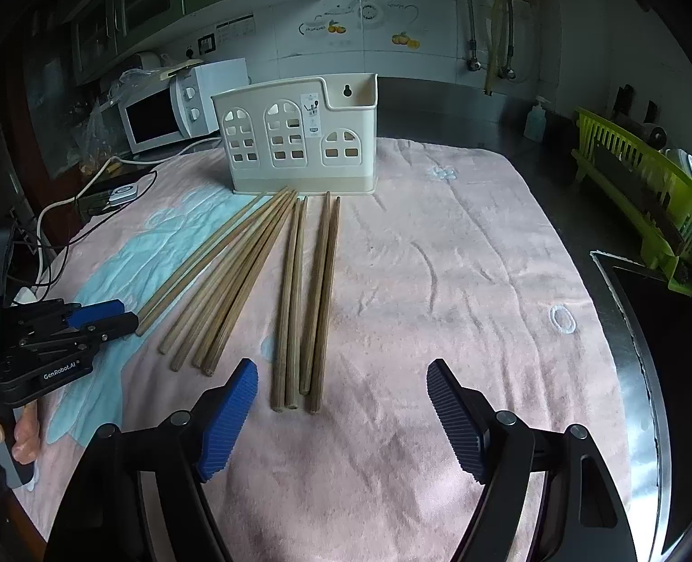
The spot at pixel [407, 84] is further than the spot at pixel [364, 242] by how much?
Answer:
546 mm
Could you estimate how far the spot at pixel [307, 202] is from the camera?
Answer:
308 mm
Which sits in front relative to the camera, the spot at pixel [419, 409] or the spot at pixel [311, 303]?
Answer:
the spot at pixel [419, 409]
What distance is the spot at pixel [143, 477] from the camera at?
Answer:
108 mm
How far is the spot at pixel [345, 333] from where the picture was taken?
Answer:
187 mm
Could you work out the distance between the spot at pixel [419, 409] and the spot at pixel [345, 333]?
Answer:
71 mm
